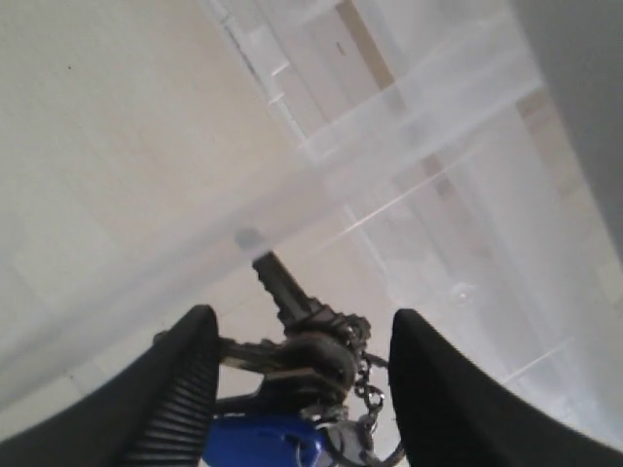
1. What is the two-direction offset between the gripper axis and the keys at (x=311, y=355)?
Right by 1 millimetre, down by 7 millimetres
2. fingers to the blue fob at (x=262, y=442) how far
29 millimetres
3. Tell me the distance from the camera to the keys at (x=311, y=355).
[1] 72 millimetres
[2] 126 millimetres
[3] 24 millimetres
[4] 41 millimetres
[2] 126 millimetres
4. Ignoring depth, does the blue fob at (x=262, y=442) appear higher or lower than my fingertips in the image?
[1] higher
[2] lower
[2] lower
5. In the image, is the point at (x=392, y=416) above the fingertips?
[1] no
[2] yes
[1] no
